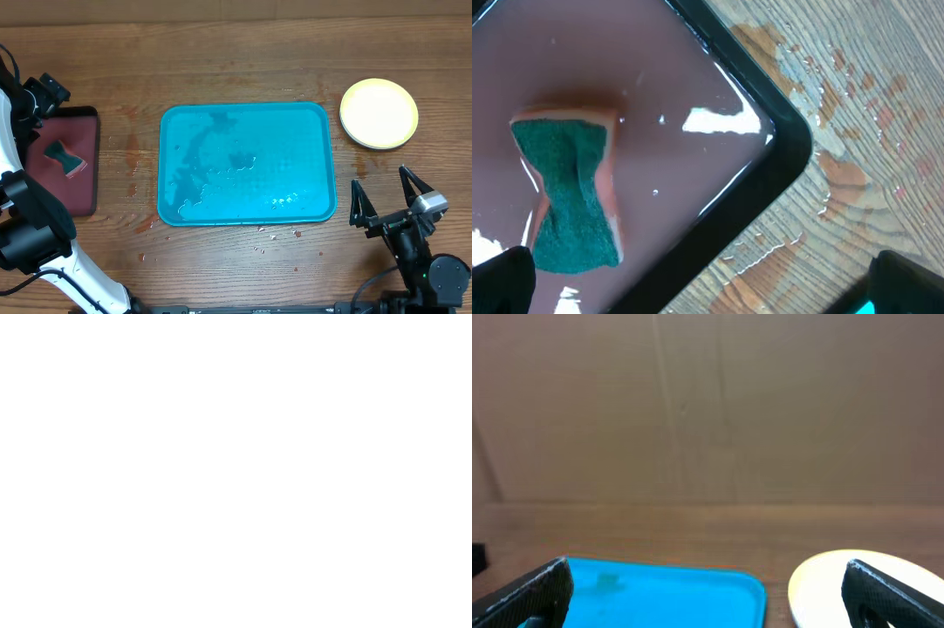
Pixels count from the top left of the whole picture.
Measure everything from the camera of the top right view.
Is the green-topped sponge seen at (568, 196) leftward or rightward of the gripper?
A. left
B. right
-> A. left
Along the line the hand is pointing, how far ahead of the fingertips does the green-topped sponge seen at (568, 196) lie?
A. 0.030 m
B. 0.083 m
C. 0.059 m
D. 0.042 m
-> B. 0.083 m
